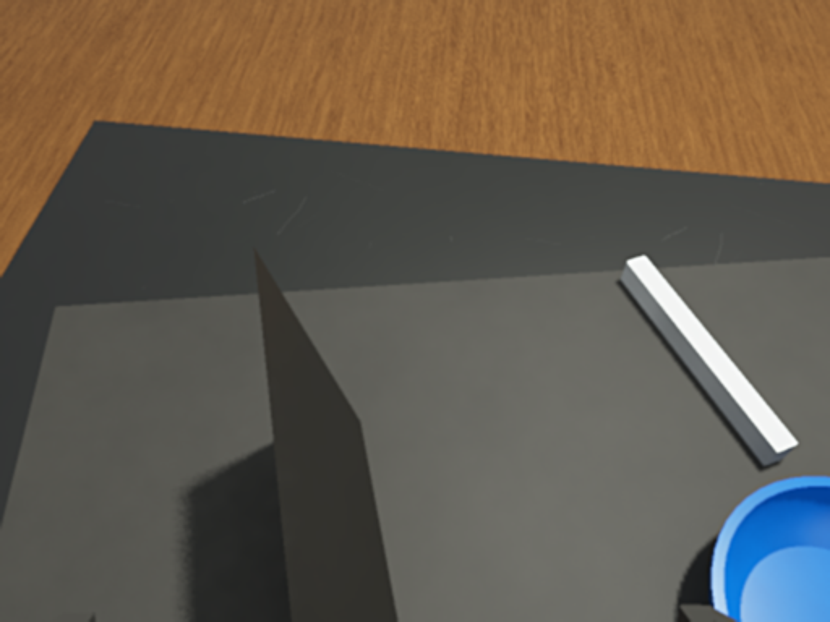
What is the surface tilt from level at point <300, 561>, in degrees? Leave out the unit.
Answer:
75
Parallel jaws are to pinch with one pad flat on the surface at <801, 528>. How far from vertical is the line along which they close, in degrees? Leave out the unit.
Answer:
44
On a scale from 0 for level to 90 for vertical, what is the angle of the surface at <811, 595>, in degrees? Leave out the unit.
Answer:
0
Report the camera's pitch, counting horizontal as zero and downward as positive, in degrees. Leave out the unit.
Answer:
51
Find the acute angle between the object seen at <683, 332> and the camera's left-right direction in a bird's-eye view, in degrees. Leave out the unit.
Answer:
68
